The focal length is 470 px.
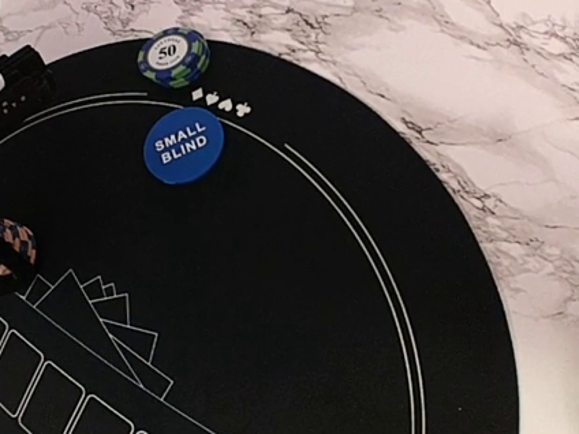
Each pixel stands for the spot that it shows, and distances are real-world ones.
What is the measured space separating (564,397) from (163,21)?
0.336 meters

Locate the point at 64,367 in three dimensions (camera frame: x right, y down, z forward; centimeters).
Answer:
(-12.5, 8.4, 23.4)

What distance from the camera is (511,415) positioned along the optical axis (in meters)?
0.191

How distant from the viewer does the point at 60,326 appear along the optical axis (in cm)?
24.2

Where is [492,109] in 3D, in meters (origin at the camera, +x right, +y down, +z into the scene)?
(0.113, -0.060, 0.243)

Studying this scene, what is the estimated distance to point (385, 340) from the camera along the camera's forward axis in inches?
8.36

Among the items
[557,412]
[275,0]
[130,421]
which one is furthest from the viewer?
[275,0]

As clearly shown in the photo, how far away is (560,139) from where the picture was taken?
0.756 feet

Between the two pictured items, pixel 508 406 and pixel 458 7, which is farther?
pixel 458 7

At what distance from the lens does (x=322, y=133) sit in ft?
0.827

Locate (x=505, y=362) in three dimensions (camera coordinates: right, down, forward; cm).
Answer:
(10.3, 6.7, 19.9)

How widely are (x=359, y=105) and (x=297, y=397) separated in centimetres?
15.6

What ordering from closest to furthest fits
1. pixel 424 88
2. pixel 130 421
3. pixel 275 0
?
pixel 130 421, pixel 424 88, pixel 275 0

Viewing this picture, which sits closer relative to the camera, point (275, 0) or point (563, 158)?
point (563, 158)

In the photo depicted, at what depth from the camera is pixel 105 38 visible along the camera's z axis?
1.022 ft

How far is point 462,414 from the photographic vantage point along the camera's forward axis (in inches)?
7.68

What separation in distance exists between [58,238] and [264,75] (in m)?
0.158

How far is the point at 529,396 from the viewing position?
0.194m

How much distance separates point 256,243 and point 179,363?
2.85 inches

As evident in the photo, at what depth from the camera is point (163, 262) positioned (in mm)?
244

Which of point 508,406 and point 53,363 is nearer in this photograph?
point 508,406

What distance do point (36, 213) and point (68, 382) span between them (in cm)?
11.0

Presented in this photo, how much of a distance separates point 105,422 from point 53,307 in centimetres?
7.4
